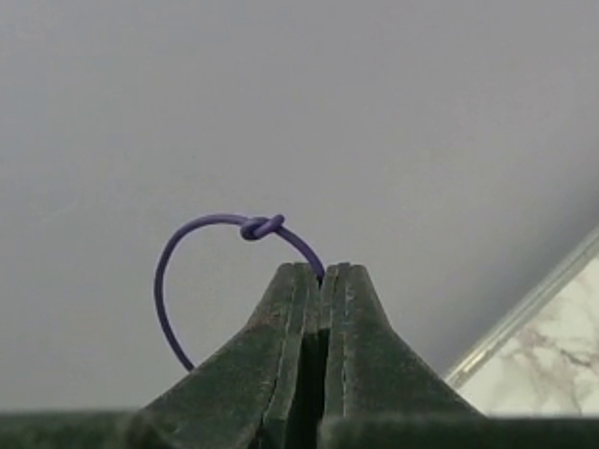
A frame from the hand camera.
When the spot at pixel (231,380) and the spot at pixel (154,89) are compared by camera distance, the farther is the spot at pixel (154,89).
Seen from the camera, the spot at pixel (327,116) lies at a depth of 0.576 m.
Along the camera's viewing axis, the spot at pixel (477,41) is 0.591 m out.
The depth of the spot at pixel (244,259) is 0.596 m.
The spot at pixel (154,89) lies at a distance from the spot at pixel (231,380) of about 0.467 m.
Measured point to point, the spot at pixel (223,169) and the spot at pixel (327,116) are 0.089 m apart.
